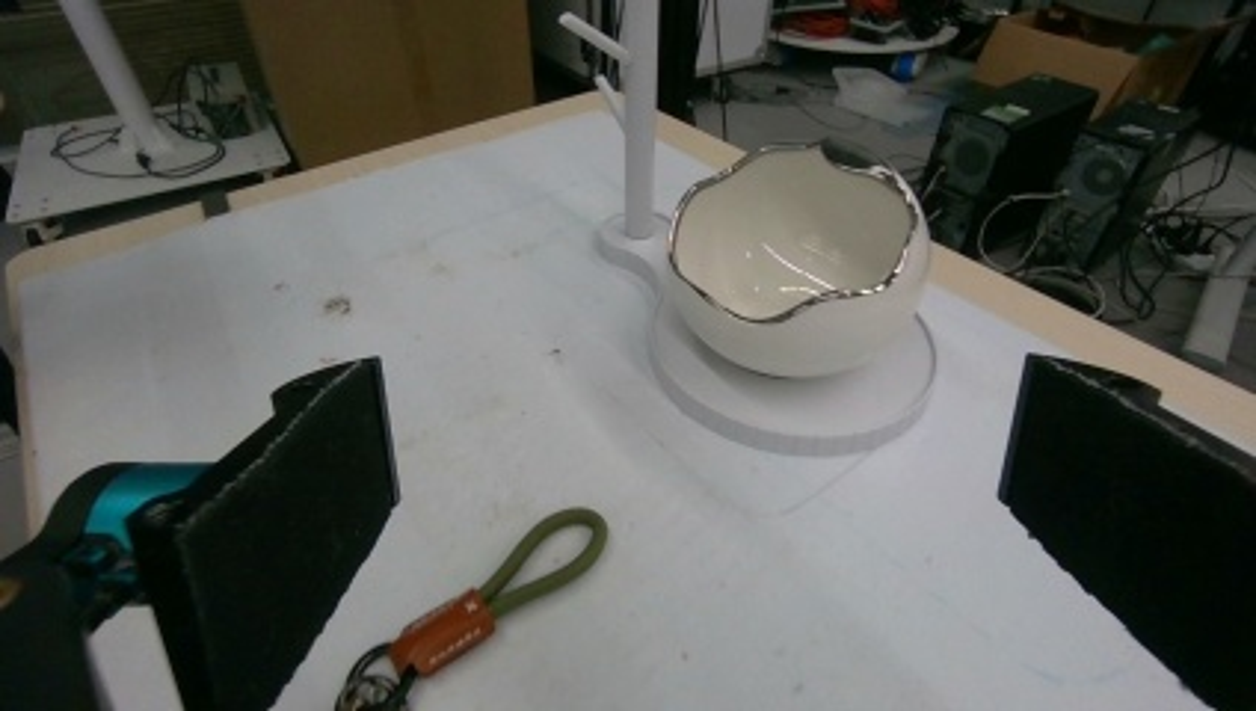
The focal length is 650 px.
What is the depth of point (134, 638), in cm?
25.6
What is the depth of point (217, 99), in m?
1.84
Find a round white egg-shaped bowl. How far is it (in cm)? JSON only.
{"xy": [801, 229], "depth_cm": 37.4}
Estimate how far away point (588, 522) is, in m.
0.29
